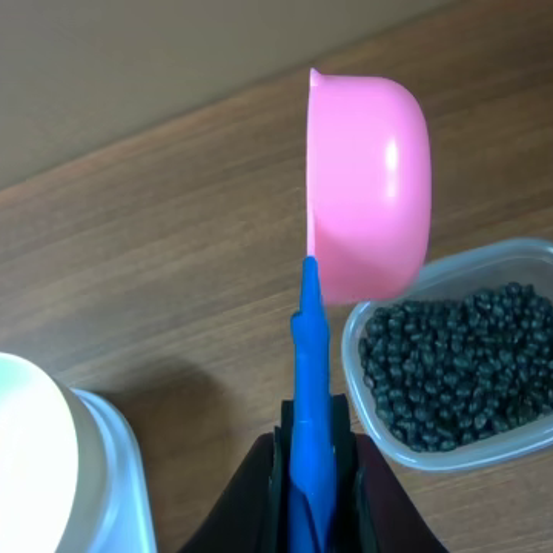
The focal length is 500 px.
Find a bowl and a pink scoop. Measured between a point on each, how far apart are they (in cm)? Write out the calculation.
Bowl: pixel (533, 261), depth ≈ 31.9 cm
Pink scoop: pixel (367, 128), depth ≈ 12.8 cm
Gap in the image plane ≈ 13.0 cm
Depth gap = 31.9 - 12.8 = 19.1 cm
Distance = √(gap in the image plane² + depth gap²) = √(13.0² + 19.1²) = 23.1 cm
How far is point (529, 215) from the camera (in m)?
0.398
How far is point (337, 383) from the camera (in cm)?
37.7
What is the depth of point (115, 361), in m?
0.421
